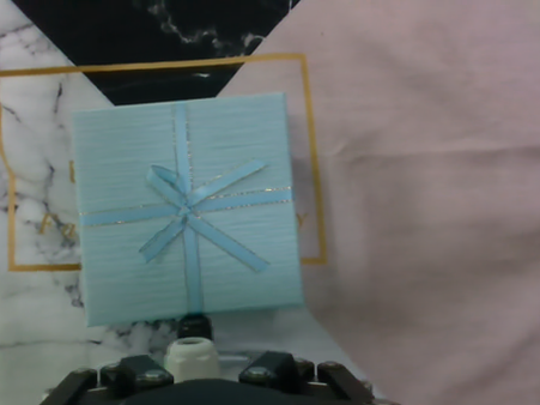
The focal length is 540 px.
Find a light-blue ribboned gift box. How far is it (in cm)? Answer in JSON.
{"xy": [183, 162], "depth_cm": 37.7}
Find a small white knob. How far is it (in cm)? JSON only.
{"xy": [192, 363], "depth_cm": 27.4}
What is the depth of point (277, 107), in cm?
38.0
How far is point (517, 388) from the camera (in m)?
0.45
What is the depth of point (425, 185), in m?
0.45
